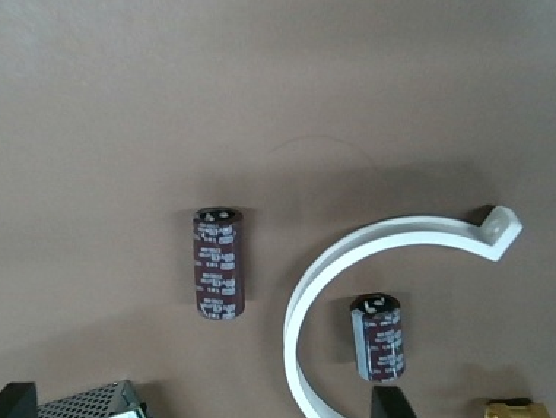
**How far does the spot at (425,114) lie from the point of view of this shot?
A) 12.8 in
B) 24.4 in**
A

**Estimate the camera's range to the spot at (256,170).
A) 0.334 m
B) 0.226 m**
A

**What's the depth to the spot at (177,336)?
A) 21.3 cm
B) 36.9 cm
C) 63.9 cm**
B

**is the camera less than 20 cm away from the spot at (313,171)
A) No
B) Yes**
A

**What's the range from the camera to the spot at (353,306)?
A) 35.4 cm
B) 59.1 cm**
A

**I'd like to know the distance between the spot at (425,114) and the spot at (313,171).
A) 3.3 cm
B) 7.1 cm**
B

